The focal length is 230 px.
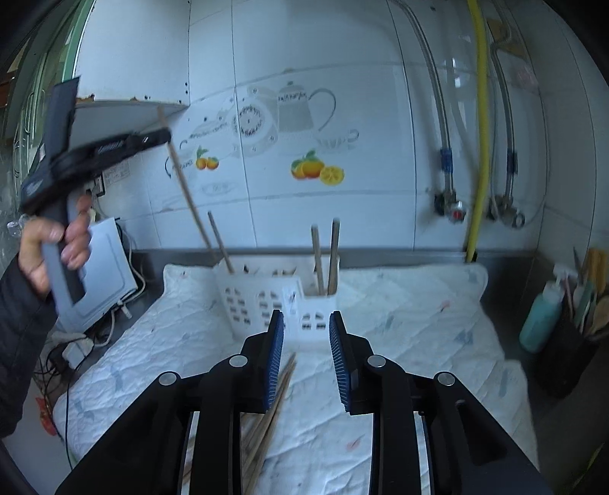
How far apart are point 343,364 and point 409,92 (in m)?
0.43

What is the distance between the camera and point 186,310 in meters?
0.50

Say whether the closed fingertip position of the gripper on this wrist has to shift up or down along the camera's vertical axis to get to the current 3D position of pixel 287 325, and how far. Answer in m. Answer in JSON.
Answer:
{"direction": "down", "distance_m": 0.066}

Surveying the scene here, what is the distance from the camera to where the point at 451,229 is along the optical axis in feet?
1.27

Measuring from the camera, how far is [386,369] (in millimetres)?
72

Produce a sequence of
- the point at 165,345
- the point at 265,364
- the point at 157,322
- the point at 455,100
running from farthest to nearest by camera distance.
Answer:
the point at 157,322 > the point at 165,345 > the point at 455,100 > the point at 265,364

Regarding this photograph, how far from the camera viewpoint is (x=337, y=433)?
0.22 metres

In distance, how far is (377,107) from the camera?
333 millimetres

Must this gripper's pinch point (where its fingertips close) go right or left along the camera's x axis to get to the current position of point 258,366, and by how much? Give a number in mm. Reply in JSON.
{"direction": "left", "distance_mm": 17}

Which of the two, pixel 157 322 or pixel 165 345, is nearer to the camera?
pixel 165 345

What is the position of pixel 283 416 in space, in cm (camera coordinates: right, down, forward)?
(-2.6, 20.5, 25.4)

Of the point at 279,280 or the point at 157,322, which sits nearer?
the point at 279,280

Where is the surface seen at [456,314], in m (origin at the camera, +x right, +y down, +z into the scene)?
(0.298, 0.108, 0.379)

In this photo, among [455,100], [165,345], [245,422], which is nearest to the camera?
[245,422]

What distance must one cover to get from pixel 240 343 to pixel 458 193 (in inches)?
19.15

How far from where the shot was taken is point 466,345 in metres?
0.30

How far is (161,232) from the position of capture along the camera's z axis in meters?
0.58

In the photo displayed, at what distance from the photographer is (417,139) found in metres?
0.34

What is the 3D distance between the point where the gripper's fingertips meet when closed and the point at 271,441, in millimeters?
210

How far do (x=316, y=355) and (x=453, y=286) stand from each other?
0.29 m

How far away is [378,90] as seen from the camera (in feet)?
1.04

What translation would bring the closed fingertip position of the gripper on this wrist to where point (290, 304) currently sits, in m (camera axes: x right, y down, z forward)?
(-0.020, 0.028, 0.202)

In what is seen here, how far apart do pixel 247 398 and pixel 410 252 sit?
0.42m

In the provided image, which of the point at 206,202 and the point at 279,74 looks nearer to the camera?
the point at 279,74

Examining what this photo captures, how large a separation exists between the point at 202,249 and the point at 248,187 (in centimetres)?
20.4

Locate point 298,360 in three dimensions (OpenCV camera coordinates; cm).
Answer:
(-0.7, 16.0, 34.9)

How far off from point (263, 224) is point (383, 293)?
11.07 inches
